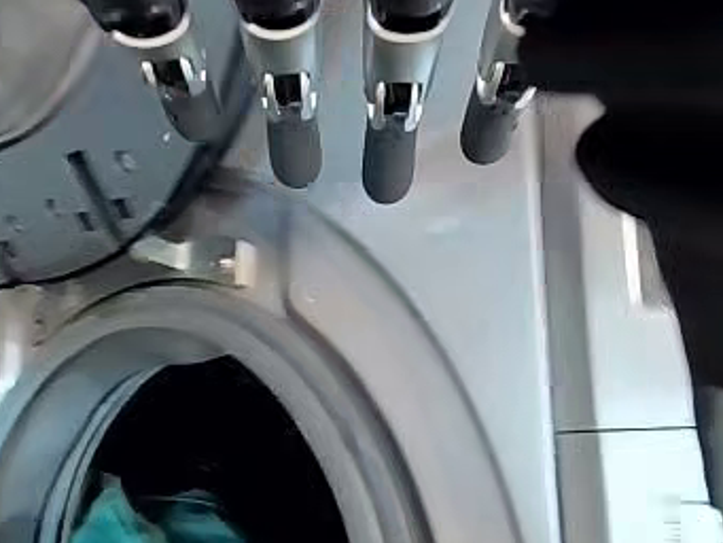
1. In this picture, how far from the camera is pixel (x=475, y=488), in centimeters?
Maybe 24.8 cm.
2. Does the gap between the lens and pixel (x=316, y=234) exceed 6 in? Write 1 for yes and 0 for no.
1
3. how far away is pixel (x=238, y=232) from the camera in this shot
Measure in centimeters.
I'd estimate 32.1 cm.
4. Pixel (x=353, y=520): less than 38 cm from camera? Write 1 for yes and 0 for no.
1
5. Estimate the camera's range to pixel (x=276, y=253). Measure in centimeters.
It's 32.2 cm away.
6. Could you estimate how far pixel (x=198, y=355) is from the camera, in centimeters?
Close to 35.2 cm.
